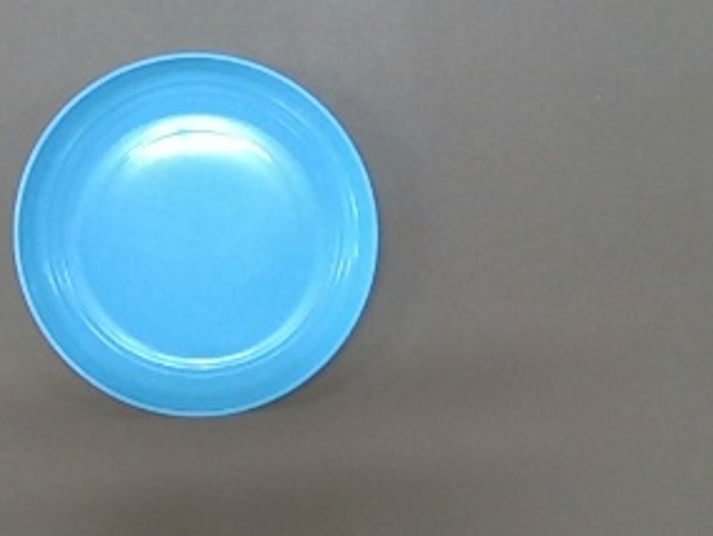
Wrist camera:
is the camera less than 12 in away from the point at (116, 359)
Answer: No.
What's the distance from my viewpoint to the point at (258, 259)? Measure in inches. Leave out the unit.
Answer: 21
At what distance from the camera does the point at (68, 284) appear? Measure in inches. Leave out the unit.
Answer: 21
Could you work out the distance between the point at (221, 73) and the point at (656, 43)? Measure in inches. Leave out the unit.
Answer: 10
